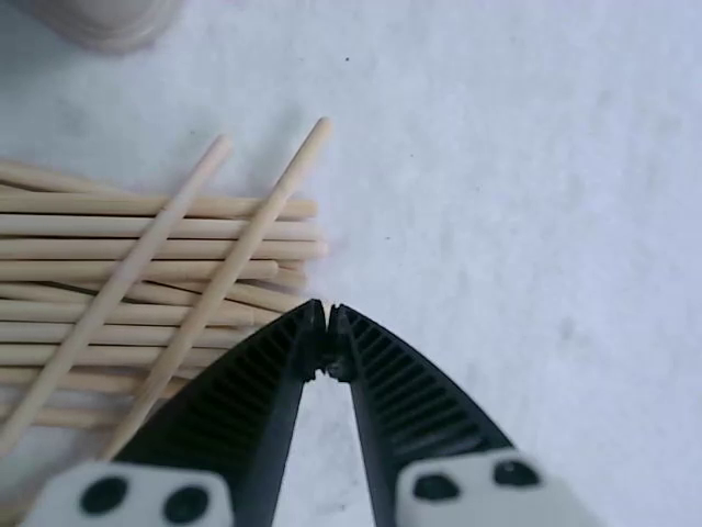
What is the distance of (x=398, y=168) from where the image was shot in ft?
0.579

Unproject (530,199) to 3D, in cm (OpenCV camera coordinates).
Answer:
(6.8, -2.1, 18.3)

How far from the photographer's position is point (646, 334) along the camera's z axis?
0.615 ft

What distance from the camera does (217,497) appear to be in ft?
0.242

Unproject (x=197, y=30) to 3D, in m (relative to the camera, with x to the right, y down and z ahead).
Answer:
(-0.049, -0.076, 0.168)

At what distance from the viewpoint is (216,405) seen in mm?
97

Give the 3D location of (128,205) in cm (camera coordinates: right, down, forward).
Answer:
(-6.7, -1.6, 15.5)

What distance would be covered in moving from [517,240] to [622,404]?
0.072 m

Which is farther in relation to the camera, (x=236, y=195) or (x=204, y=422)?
(x=236, y=195)

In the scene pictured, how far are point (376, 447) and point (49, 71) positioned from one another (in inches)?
6.08

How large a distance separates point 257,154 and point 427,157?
60 millimetres

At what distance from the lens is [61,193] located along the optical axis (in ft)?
0.502

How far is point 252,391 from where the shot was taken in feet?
0.333

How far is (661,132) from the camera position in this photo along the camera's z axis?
0.631 ft

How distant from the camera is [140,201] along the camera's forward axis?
0.512 feet

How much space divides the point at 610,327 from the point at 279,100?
146 millimetres

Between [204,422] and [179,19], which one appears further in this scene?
[179,19]

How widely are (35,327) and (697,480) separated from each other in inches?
9.39

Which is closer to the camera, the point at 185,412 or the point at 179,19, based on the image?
the point at 185,412

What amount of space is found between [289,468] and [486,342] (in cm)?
8.1

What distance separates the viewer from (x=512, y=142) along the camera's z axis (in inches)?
7.21
